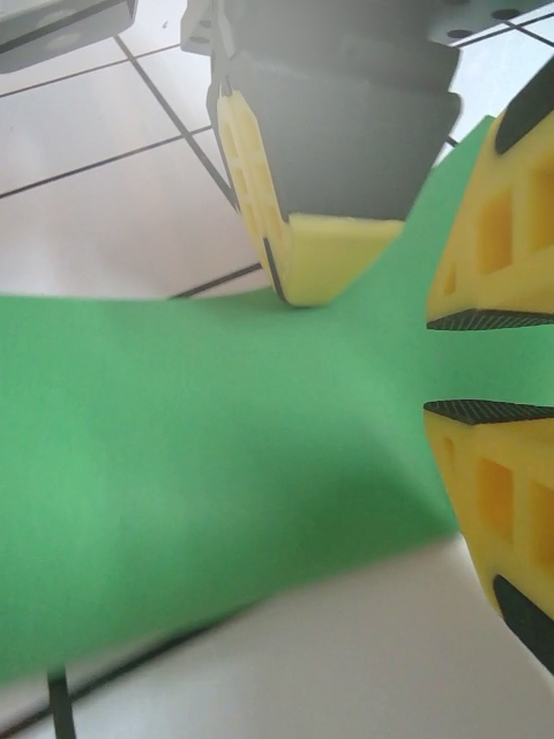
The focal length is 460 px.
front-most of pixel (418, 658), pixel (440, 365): pixel (418, 658)
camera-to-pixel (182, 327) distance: 151 millimetres
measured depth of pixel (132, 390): 139 millimetres
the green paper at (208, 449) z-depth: 126 millimetres
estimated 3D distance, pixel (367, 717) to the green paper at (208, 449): 71 millimetres
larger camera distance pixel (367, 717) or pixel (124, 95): pixel (124, 95)
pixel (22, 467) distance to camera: 127 millimetres
